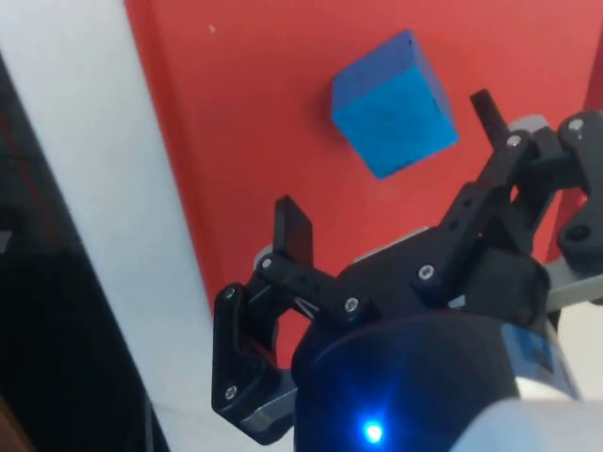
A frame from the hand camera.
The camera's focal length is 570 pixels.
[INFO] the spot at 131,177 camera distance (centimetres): 39.2
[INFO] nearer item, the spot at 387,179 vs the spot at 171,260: spot at 387,179
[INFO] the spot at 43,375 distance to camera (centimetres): 182.3
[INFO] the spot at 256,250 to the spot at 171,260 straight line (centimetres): 7.0
